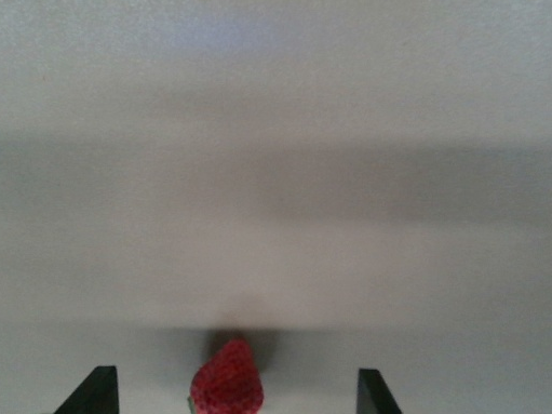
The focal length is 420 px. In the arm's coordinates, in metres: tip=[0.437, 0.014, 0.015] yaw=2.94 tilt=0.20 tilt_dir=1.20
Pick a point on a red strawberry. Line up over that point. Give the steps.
Red strawberry: at (227, 396)
Where the gripper would land: (244, 359)
Offset right in the image ≈ -0.006 m
Offset up in the image ≈ -0.010 m
Image right, in the arm's axes = (cos(yaw), sin(yaw)) = (cos(2.94), sin(2.94)) = (-0.980, 0.200)
Image up, in the arm's axes = (-sin(yaw), cos(yaw)) = (-0.200, -0.980)
Move = offset right × image right + offset up × image up = -0.006 × (-0.980, 0.200) + (-0.010) × (-0.200, -0.980) = (0.008, 0.009) m
Goal = tip + move = (0.437, 0.014) + (0.008, 0.009) = (0.445, 0.023) m
Length of the move = √(0.008² + 0.009²) = 0.012 m
Lined up before moving (within 0.02 m)? 0.012 < 0.02, so yes
